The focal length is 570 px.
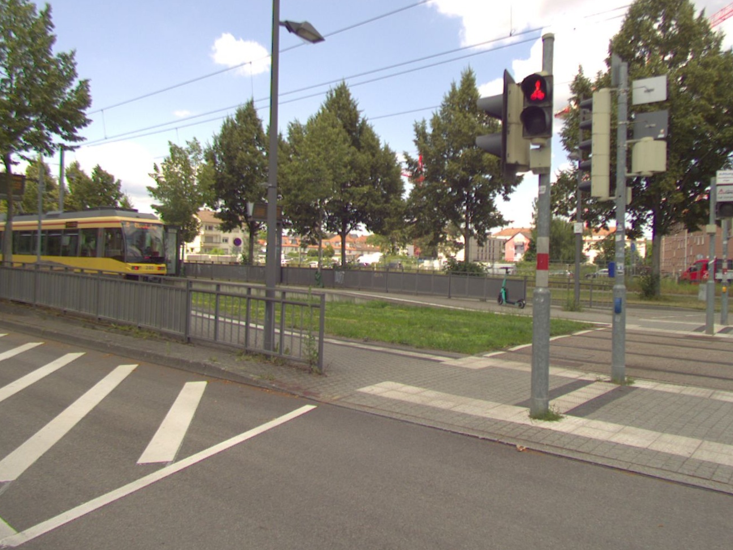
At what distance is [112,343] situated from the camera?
344 inches

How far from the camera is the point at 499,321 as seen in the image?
14041mm

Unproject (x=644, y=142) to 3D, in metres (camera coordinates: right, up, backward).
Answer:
(3.46, 1.60, -6.92)

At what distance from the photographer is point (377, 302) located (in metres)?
18.0

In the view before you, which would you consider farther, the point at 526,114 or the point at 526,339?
the point at 526,339

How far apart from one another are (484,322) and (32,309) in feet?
33.6

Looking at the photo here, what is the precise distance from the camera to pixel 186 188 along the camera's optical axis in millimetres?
29224

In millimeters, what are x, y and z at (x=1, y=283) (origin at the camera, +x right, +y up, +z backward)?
(-8612, -180, -13529)

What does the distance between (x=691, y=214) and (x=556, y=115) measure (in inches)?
1067

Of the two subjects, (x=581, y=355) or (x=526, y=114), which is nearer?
(x=526, y=114)

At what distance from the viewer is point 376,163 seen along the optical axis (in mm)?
36154

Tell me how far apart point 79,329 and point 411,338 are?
5925 mm

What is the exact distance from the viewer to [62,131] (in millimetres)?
15251

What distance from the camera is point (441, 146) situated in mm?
30655

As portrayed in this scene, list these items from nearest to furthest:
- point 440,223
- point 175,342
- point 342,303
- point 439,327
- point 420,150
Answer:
point 175,342 → point 439,327 → point 342,303 → point 420,150 → point 440,223

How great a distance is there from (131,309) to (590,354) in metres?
7.63

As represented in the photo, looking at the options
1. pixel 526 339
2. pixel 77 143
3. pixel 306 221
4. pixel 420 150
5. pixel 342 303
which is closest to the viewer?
pixel 526 339

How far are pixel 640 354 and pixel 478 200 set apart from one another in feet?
78.5

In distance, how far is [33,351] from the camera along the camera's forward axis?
29.6 feet

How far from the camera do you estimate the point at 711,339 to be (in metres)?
11.7

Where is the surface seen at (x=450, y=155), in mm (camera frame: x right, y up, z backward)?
(5109, 7054, -33938)

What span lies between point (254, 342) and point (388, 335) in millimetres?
2693
